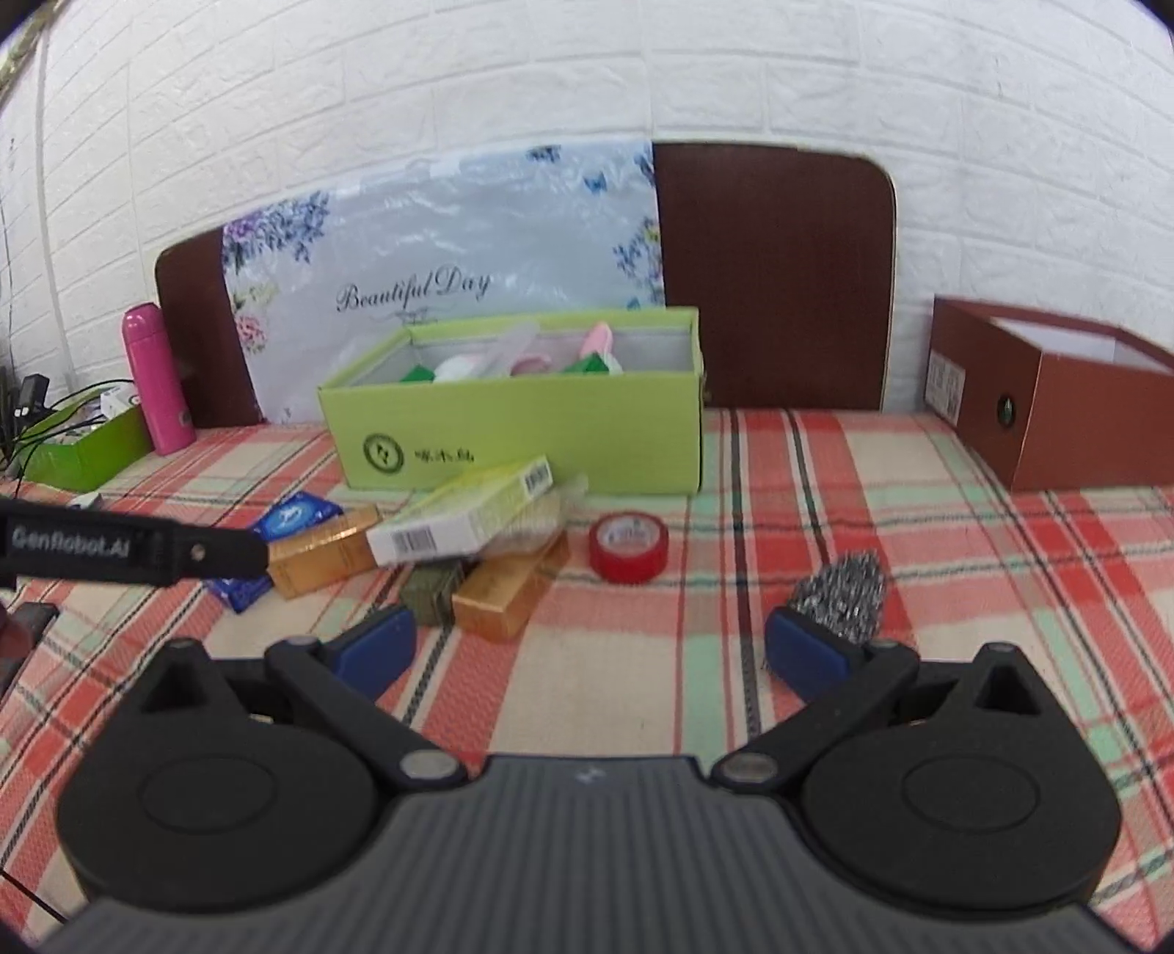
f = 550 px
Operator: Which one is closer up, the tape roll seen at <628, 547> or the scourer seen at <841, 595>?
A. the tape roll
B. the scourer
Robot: B. the scourer
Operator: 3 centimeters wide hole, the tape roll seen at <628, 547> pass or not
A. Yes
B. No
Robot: B. No
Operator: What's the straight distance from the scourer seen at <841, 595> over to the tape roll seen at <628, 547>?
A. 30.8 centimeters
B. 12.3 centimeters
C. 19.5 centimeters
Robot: B. 12.3 centimeters
